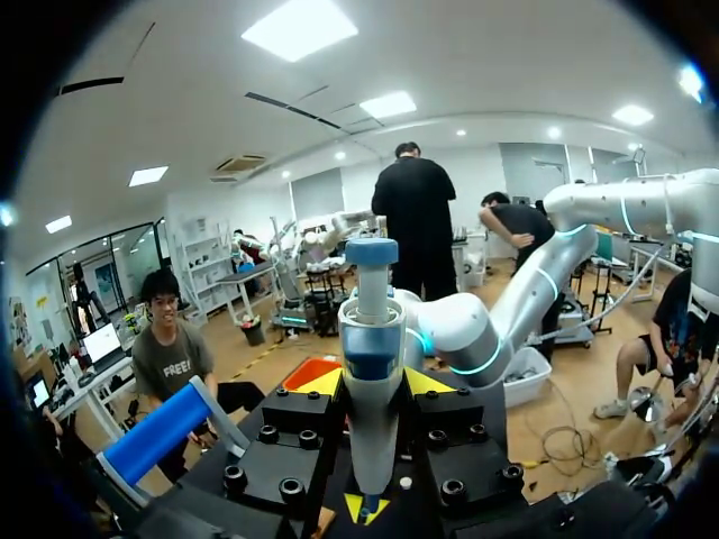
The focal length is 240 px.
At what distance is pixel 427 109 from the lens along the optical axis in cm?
257.1

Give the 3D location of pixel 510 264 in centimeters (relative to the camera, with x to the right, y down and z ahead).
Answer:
(271.1, -32.8, 408.5)

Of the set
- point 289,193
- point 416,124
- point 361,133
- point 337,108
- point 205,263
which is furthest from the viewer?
point 289,193

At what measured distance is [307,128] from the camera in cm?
271.3

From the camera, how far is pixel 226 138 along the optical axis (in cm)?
220.9

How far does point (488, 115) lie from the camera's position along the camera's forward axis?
8.239ft

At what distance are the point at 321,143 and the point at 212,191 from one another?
2613 millimetres

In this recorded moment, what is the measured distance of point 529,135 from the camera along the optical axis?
3102mm

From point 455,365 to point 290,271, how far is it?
2852mm

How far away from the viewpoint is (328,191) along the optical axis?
219.71 inches

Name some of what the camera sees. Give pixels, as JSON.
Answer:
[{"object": "pipette", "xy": [371, 359]}]

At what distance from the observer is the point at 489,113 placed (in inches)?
98.35

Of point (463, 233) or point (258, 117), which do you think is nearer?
point (258, 117)

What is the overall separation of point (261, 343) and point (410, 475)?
2.652 m

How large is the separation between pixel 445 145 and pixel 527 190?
196.6 centimetres

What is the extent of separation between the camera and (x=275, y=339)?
104.80 inches

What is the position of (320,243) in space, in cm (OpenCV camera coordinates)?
(-39.7, -30.0, 183.2)

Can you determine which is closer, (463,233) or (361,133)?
(463,233)
